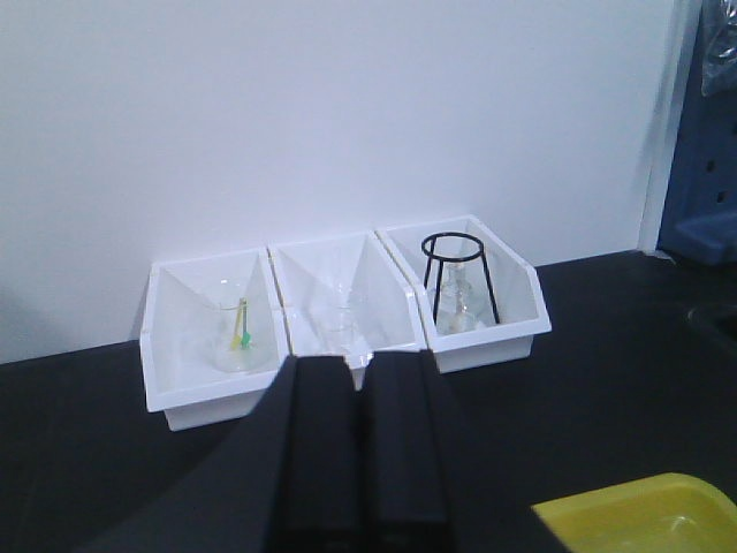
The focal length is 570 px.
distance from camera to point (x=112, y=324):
78.9 cm
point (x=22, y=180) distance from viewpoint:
68.2 cm
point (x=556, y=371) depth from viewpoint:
69.9 cm
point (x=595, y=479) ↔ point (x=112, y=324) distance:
62.6 cm
